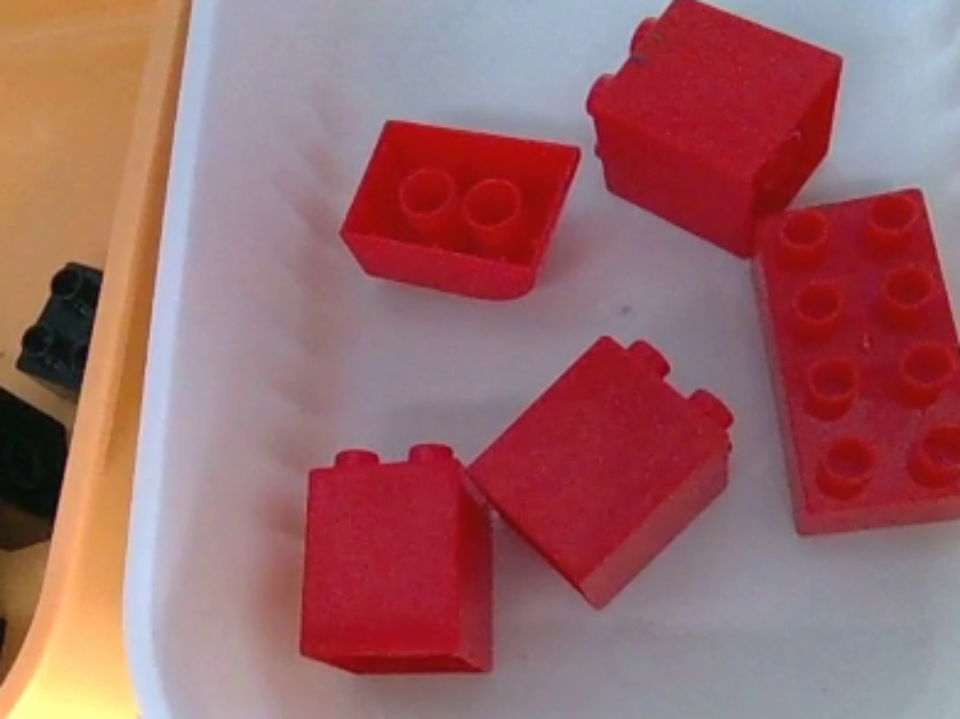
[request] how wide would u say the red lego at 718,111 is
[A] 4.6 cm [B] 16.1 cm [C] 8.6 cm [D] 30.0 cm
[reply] [A] 4.6 cm
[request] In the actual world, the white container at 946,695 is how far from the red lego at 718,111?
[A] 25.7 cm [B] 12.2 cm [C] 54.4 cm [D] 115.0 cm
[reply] [B] 12.2 cm
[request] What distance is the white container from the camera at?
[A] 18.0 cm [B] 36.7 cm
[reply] [A] 18.0 cm
